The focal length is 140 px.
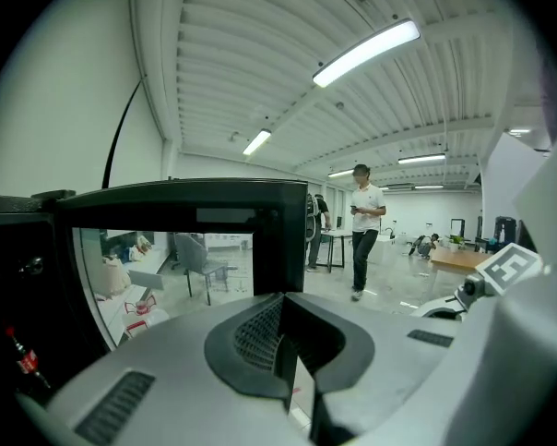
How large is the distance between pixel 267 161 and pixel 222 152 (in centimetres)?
148.5

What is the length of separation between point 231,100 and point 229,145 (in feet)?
5.69

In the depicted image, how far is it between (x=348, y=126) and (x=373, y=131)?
1.935ft

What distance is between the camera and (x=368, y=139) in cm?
266.3

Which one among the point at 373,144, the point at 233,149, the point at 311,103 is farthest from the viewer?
the point at 233,149

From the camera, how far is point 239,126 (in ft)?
8.63

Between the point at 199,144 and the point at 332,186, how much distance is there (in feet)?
15.02

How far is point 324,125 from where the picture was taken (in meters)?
2.42

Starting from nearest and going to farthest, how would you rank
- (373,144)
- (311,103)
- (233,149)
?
(311,103)
(373,144)
(233,149)

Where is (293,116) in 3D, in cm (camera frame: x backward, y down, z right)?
(-205.3, -182.8, 24.8)

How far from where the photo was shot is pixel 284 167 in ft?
15.80

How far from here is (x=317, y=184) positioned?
505.4cm

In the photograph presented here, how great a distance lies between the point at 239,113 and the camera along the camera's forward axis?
7.141 ft

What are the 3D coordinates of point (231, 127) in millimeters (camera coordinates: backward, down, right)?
(-2647, -2082, -1031)

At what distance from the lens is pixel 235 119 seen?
2371 mm

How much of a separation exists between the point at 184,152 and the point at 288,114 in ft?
9.63

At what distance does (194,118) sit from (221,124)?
22.92 inches

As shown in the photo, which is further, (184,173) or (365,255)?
(184,173)

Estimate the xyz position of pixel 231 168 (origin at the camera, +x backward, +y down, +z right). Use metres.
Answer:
(-3.996, -1.657, -1.422)

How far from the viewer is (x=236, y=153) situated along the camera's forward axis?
391.4 cm

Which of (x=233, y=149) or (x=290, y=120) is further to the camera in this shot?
(x=233, y=149)

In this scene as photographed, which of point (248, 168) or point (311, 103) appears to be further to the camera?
point (248, 168)

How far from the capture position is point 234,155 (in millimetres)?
3895
